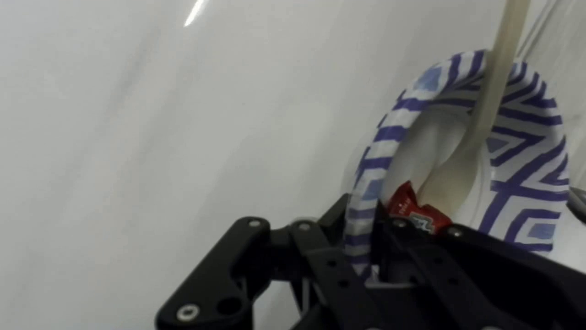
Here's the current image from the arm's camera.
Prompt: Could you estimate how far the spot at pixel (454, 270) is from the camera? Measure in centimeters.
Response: 9.4 centimeters

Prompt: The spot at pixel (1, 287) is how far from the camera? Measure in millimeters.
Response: 210 millimeters

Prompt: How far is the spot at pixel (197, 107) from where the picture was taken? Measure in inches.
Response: 9.0 inches

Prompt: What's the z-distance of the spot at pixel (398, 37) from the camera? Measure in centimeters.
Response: 28.3 centimeters

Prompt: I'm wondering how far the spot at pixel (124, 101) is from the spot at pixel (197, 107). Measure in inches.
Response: 1.7 inches

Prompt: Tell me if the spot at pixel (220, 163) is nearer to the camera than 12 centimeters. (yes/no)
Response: no

